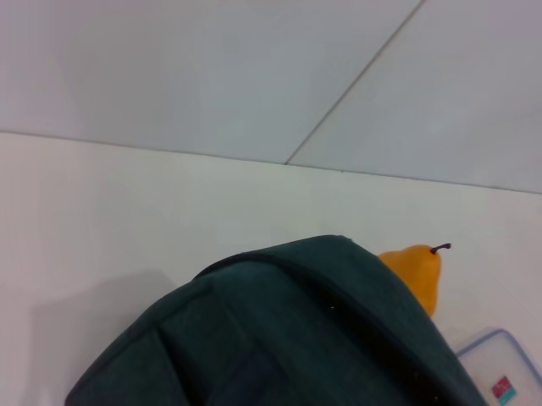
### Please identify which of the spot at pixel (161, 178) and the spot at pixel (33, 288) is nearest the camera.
spot at pixel (33, 288)

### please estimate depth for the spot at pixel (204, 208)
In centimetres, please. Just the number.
46.2

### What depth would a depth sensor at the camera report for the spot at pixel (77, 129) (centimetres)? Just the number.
42.3

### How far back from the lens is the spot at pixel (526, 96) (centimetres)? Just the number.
56.3

